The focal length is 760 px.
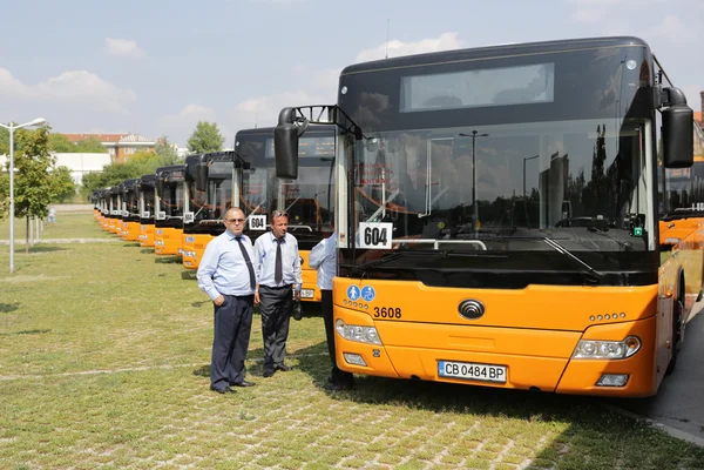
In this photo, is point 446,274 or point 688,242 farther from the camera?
point 688,242

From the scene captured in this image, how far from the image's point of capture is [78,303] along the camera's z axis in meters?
15.4

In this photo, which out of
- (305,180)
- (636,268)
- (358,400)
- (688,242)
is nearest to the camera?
(636,268)

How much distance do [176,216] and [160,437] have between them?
18897mm

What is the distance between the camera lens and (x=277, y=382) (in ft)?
26.9

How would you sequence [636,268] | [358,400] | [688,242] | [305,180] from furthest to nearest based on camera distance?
[305,180]
[688,242]
[358,400]
[636,268]

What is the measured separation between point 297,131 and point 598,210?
8.63 feet

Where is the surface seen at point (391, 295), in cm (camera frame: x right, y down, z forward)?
(34, 52, 656)

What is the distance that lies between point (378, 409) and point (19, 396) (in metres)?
3.67

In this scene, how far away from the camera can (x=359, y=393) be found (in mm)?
7664

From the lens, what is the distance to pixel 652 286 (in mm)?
5879

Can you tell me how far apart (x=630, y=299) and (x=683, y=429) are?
57.4 inches

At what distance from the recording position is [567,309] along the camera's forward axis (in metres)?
5.94

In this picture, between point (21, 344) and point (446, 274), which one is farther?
point (21, 344)

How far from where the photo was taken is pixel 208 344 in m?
10.5

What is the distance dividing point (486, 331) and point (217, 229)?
40.2 ft

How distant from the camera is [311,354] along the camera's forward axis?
970 cm

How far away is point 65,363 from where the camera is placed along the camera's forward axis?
938cm

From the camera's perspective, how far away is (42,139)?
3117 centimetres

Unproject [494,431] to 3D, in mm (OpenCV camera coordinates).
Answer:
(1178, 1625, 6270)

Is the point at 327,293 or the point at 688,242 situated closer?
the point at 327,293

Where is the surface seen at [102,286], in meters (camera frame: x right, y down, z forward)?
(-6.16, 1.26, 18.73)

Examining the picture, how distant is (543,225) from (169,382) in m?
4.45
